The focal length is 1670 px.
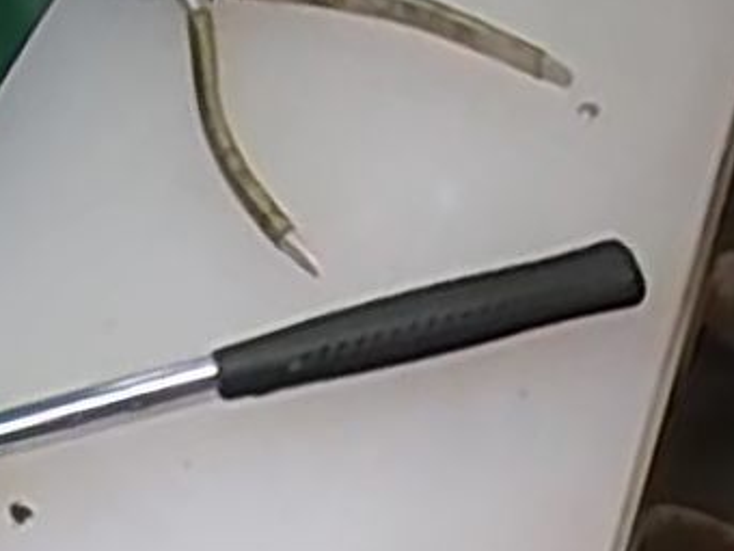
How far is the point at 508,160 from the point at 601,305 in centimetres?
6.7

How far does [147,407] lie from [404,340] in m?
0.08

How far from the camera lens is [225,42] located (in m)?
0.58

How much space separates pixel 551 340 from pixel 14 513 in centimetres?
16.4

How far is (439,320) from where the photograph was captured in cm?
49.0

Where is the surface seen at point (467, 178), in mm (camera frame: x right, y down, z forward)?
(32, -31, 545)

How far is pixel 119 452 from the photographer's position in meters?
0.48

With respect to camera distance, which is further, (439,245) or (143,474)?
(439,245)

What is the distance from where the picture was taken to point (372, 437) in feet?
1.59

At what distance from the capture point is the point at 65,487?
18.61 inches

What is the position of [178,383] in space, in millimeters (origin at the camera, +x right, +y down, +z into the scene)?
(-54, 31, 478)

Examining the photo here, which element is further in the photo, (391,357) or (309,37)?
(309,37)

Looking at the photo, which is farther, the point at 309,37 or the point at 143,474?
the point at 309,37

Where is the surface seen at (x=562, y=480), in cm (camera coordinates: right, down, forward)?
(5.7, 6.0, 49.2)

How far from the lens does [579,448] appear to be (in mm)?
493

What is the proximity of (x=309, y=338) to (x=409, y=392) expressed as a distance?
0.03 metres

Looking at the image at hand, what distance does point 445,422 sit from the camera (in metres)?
0.49

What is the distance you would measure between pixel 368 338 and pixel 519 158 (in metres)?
0.10

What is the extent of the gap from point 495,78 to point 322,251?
0.09 meters

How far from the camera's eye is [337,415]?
48.3cm

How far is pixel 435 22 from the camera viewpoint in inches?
22.55
